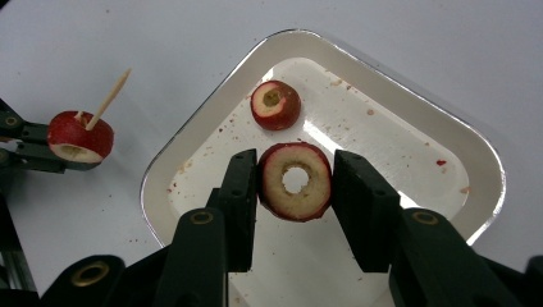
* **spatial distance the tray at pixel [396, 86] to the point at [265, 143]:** 79 millimeters
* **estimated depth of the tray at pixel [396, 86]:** 139 millimeters
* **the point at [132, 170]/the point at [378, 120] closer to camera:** the point at [378, 120]
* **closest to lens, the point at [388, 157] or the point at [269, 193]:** the point at [269, 193]
